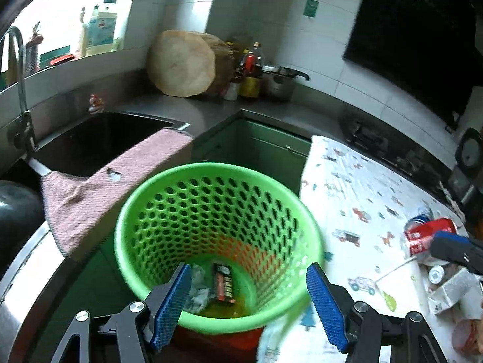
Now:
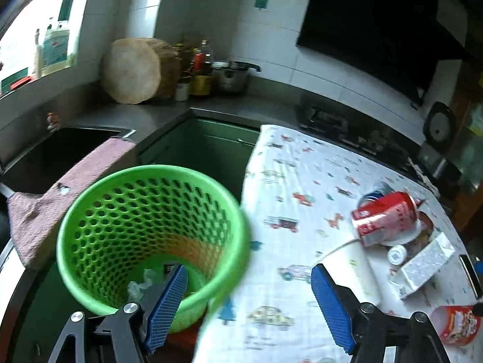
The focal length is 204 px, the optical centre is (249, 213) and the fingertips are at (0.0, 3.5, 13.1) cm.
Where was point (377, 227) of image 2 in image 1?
[425, 248]
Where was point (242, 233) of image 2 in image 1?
[319, 244]
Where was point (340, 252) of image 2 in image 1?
[404, 270]
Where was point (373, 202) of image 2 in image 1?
[422, 225]
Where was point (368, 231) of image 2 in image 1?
[418, 251]
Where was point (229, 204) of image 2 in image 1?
[303, 213]
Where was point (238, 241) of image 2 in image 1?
[317, 251]
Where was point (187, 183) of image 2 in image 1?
[257, 187]
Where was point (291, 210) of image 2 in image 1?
[353, 225]
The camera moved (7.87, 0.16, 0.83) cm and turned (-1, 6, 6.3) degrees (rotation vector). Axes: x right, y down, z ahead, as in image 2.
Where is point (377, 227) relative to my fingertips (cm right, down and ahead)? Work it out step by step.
Match in image 1: (425, 248)
Lens distortion: too large to triangulate
Depth by eye ≈ 25.7 cm
Right of the camera ≈ 18.7 cm
Down from the camera ≈ 2.0 cm
Offset = (right, down, depth) - fingertips = (18.7, 2.0, 25.7) - (0.0, 3.5, 13.1) = (18.7, -1.5, 12.6) cm
Between the fingers? no
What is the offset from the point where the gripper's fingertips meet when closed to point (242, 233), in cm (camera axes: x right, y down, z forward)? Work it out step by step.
Match in image 1: (319, 244)
Lens distortion: too large to triangulate
Depth by eye ≈ 25.8 cm
Right of the camera = (x - centre x) · depth / focal length = (242 - 249) · 25.8 / 204 = -0.9 cm
Down from the camera = (y - centre y) · depth / focal length = (233 - 213) · 25.8 / 204 = 2.5 cm
Offset = (right, down, depth) - fingertips = (-0.9, 2.5, 25.8) - (0.0, 3.5, 13.1) = (-0.9, -1.0, 12.7) cm
Between the fingers? no
